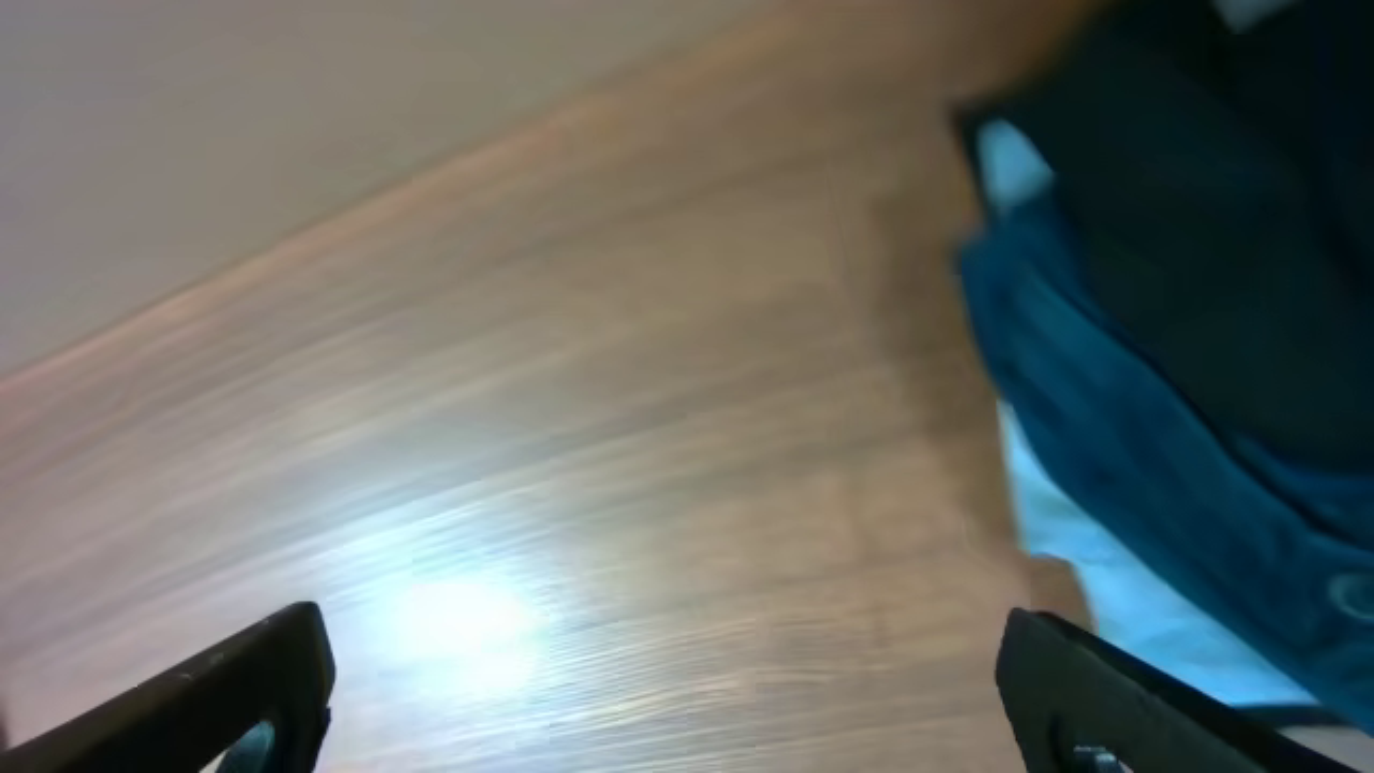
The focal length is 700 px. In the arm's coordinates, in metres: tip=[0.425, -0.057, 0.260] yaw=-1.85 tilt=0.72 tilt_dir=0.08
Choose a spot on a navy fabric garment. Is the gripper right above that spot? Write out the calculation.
Navy fabric garment: at (1229, 535)
Going straight down, the gripper lands at: (839, 577)
Offset right in the picture ≈ 0.132 m
Offset up in the picture ≈ 0.018 m
Picture right, in the arm's axes = (cos(yaw), sin(yaw)) = (cos(-1.85), sin(-1.85)) = (-0.276, -0.961)
Picture up, in the arm's axes = (-sin(yaw), cos(yaw)) = (0.961, -0.276)
Move = offset right × picture right + offset up × picture up = 0.132 × (-0.276, -0.961) + 0.018 × (0.961, -0.276) = (-0.019, -0.132) m
Target = tip + move = (0.425, -0.057) + (-0.019, -0.132) = (0.406, -0.189) m
Length of the move = √((-0.019)² + (-0.132)²) = 0.133 m
Lined up (within 0.02 m)? 0.133 ≥ 0.02, so no
